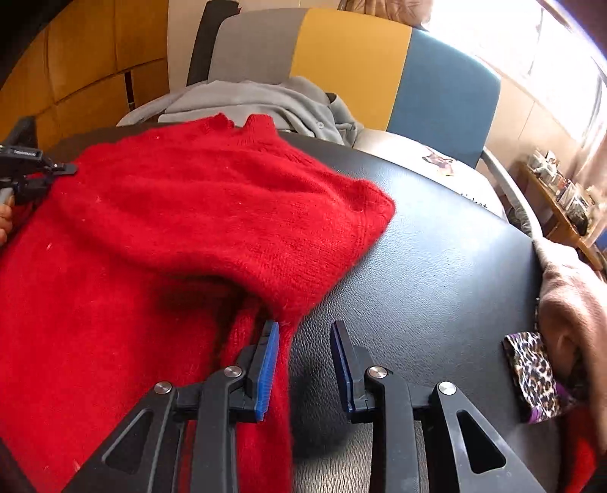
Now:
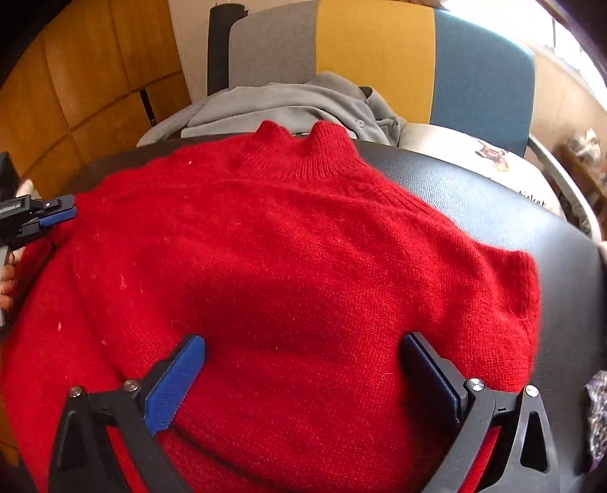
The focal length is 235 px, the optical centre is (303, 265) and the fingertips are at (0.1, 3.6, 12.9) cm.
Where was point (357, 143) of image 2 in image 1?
[306, 138]
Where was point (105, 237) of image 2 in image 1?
[88, 185]
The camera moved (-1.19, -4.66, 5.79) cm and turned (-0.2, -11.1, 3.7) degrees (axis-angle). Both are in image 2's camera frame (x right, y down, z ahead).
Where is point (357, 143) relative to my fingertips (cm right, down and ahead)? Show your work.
In image 1: (306, 138)
Lens distortion: too large to triangulate
Estimated depth ≈ 26.0 cm
Right of the camera ≈ 6.8 cm
Down from the camera ≈ -15.4 cm
Offset = (right, down, depth) − fingertips = (6.8, -15.4, 26.0) − (0.1, 3.6, 12.9) = (6.7, -19.0, 13.1) cm
Between the fingers? no
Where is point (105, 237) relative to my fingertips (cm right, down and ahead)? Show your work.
In image 1: (88, 185)
Lens distortion: too large to triangulate
Estimated depth ≈ 15.4 cm
Right of the camera ≈ -17.8 cm
Down from the camera ≈ -2.5 cm
Offset = (right, down, depth) − fingertips = (-17.8, -2.5, 15.4) − (0.1, 3.6, 12.9) = (-17.9, -6.1, 2.5) cm
Between the fingers? no
